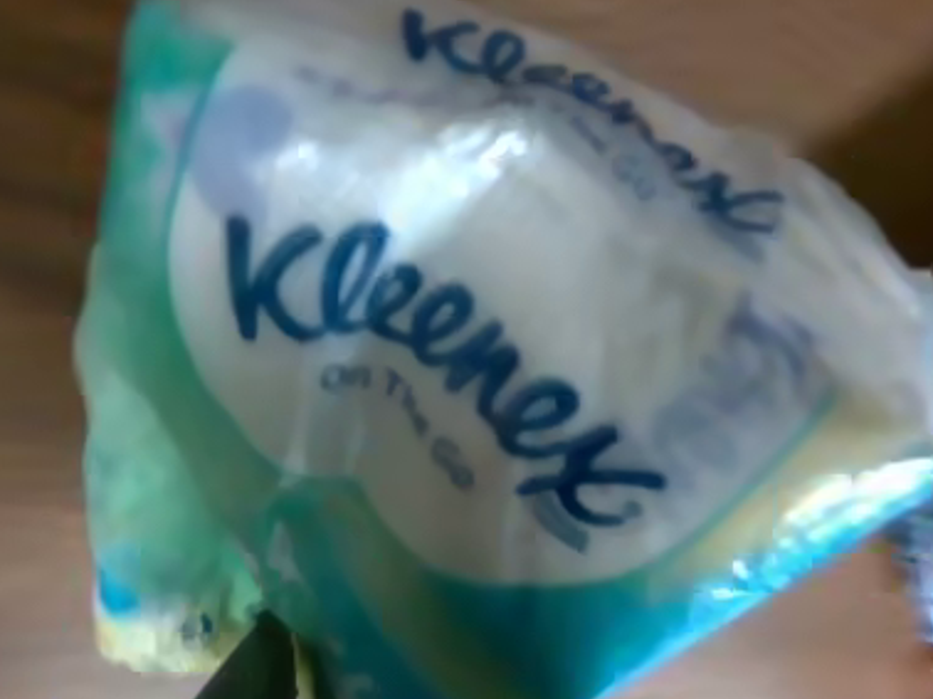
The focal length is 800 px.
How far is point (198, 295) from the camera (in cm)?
7.0
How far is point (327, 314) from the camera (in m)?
0.068
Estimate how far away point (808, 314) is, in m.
0.069
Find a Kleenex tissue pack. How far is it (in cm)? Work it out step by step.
Position in the image: (512, 342)
Edge pixels: (100, 236), (797, 575)
Size in pixels = sqrt((797 - 100)^2 + (575 - 236)^2) = 775 px
True size ≈ 6.9 cm
Distance = focal length * true size / size in pixels = 800 * 6.9 / 775 = 7.1 cm
